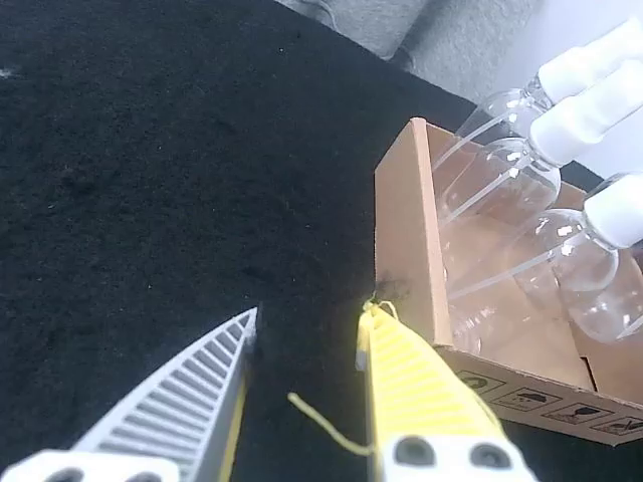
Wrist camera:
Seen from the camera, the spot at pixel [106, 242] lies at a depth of 21 cm.
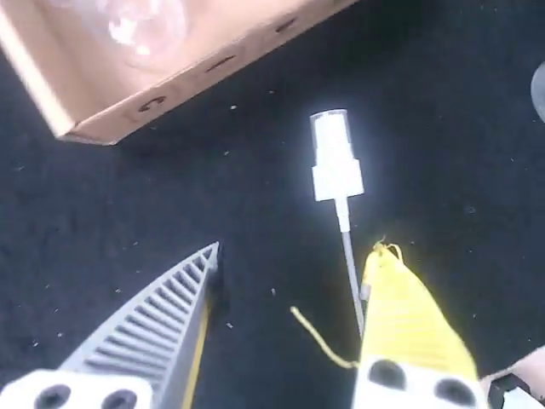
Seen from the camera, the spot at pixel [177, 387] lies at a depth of 8 cm.
